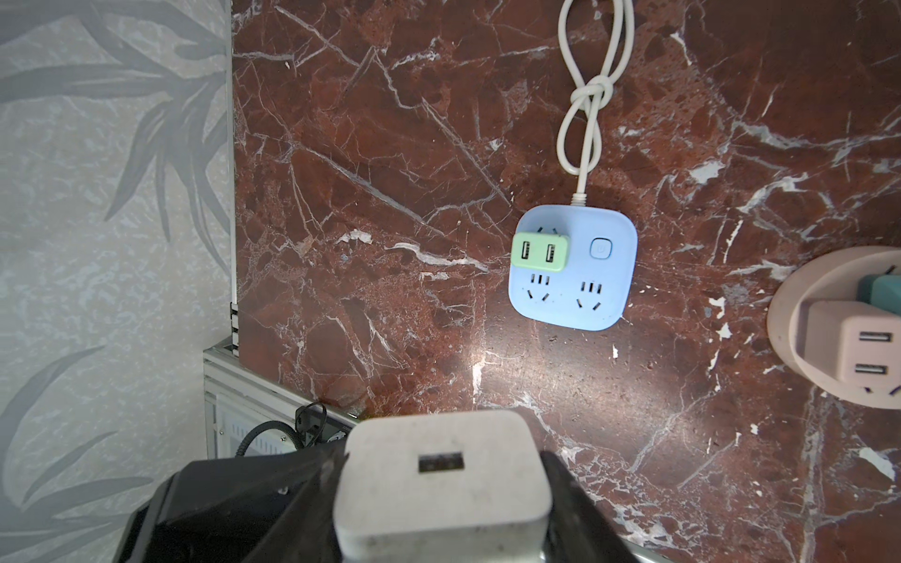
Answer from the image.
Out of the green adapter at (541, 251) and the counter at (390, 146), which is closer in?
green adapter
